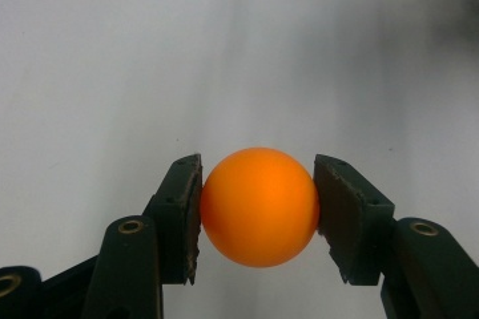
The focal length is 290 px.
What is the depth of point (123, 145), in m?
0.200
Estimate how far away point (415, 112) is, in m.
0.186
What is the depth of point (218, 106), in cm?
20.3
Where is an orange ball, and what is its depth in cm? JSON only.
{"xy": [258, 208], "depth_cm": 7.3}
